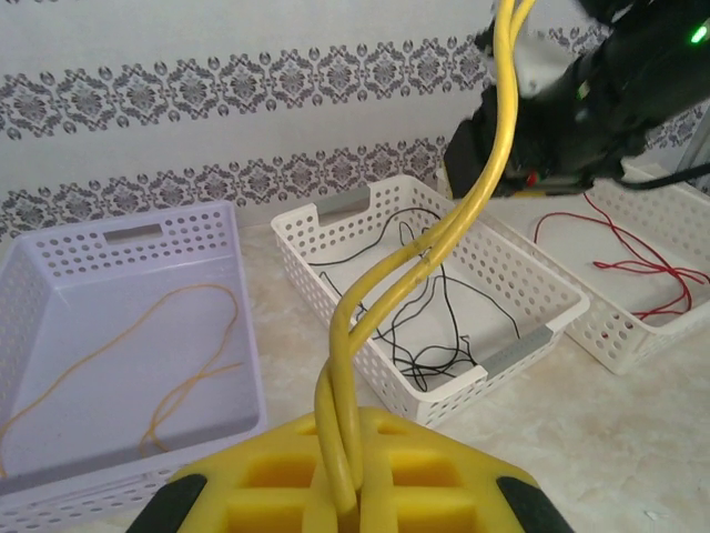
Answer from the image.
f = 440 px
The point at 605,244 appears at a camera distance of 23.5 in.
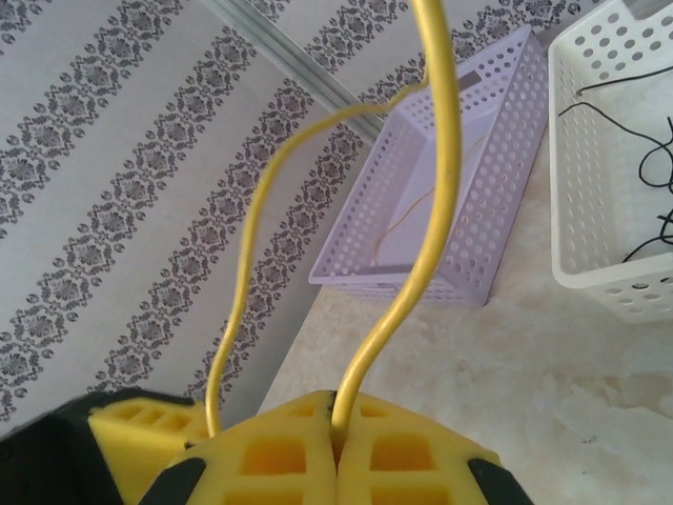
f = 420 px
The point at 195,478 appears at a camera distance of 2.3 in.
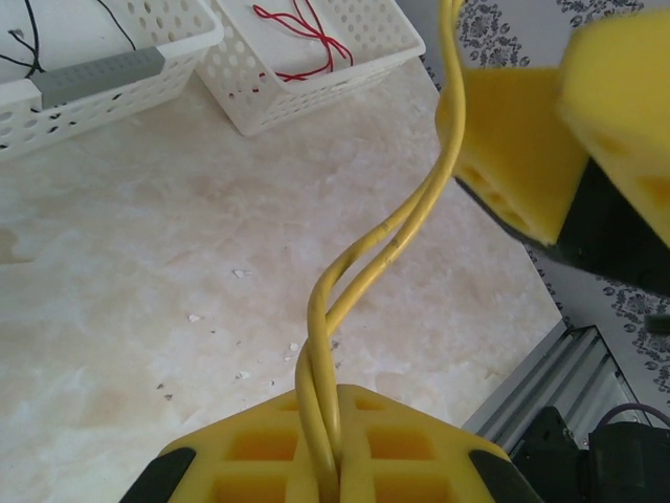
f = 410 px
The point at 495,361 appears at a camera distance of 18.3 in.
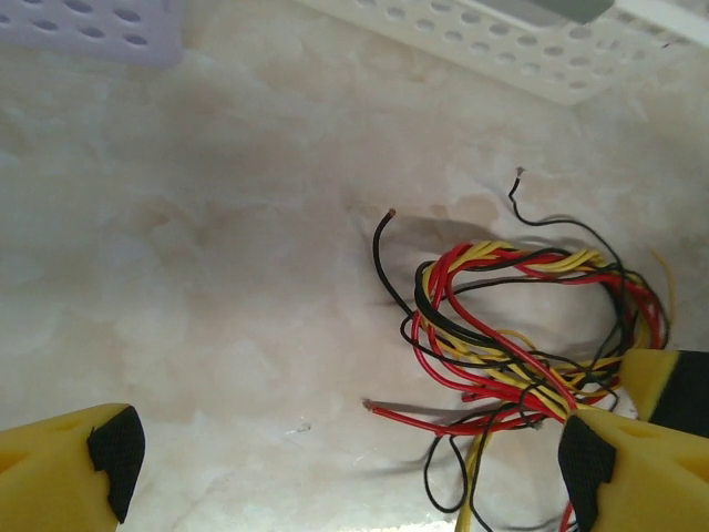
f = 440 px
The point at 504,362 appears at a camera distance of 7.9 in.
